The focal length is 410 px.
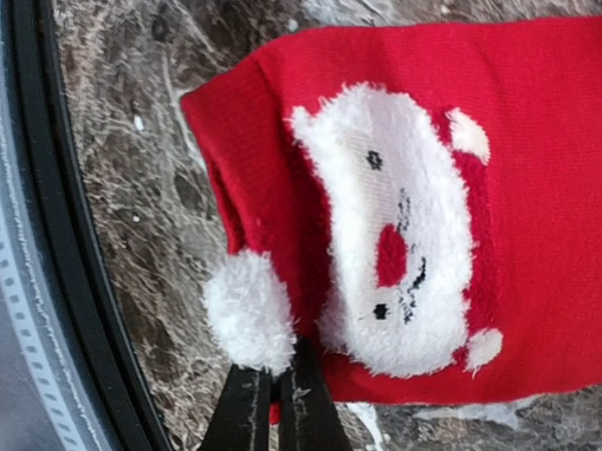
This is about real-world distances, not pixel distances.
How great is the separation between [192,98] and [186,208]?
57mm

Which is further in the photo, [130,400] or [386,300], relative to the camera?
[130,400]

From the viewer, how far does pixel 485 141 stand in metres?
0.075

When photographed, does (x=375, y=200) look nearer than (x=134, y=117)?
Yes

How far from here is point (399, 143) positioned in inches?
3.04

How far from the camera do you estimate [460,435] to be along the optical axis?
9.6 centimetres

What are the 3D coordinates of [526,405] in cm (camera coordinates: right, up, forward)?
(5.9, -4.6, 8.7)

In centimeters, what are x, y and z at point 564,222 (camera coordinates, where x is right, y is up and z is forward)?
(5.3, 0.0, 7.0)

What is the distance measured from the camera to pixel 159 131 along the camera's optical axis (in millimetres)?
123

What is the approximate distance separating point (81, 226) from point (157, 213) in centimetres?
5.0

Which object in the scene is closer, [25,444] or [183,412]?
[183,412]

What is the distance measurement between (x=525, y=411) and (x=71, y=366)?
0.665 ft

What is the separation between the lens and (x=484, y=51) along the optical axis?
2.81 inches

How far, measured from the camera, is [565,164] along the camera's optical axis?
6.8cm

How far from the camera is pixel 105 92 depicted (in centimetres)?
13.3

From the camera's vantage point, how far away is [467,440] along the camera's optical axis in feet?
0.314

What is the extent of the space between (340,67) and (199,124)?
1.17 inches

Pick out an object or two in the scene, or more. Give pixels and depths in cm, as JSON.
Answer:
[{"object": "white pompom", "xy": [246, 312], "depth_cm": 6.8}]
